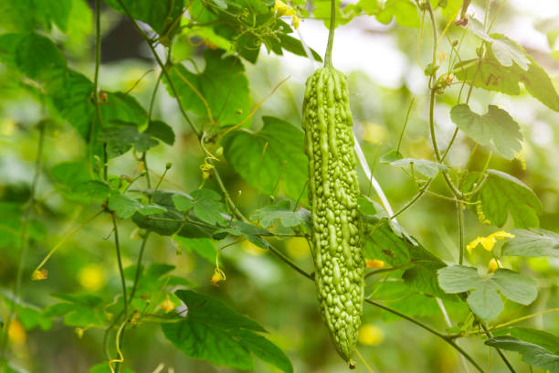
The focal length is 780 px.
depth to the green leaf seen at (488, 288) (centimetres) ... 59.0
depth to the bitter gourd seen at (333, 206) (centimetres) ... 60.9
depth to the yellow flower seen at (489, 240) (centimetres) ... 66.5
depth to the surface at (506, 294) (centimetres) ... 58.4
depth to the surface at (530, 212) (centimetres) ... 74.5
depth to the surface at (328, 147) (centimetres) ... 61.7
